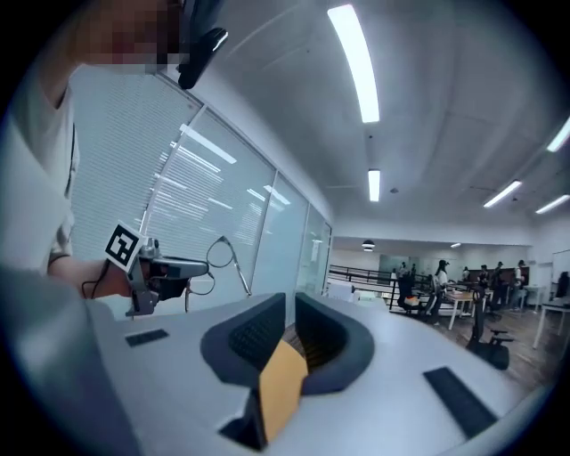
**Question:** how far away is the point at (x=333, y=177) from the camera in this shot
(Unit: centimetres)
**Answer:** 357.3 cm

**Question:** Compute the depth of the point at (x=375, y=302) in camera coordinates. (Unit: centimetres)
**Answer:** 175.1 cm

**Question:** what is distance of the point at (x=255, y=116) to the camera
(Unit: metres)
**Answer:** 1.335 m

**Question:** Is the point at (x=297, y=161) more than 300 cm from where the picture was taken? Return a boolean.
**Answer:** False

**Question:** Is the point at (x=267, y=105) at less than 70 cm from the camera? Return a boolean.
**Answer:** False

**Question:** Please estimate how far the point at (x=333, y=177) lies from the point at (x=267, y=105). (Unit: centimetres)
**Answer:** 262.1 cm

